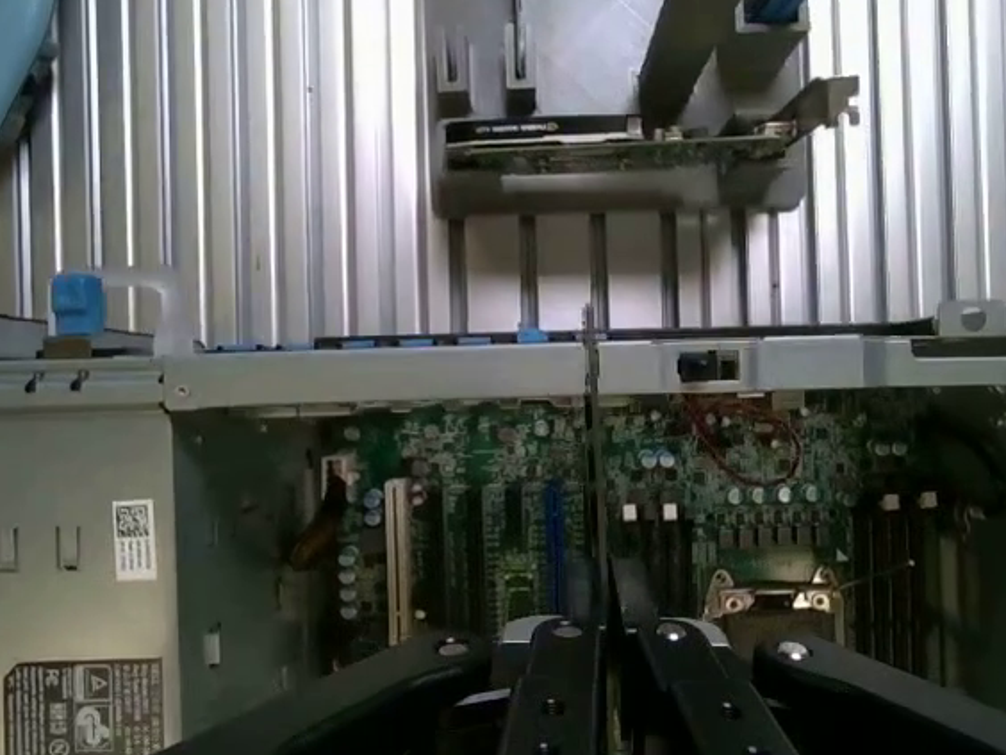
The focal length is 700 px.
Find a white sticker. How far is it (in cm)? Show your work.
Position in the image: (134, 534)
Edge pixels: (132, 500), (136, 580)
Apparent span = √((136 - 132)² + (580 - 500)²) = 80 px
Physical span ≈ 2.6 cm
Depth = focal length · physical span / apparent span = 700 · 2.6 / 80 = 22.8 cm
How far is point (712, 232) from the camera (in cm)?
39.9
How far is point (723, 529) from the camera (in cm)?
37.4
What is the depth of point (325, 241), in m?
0.393
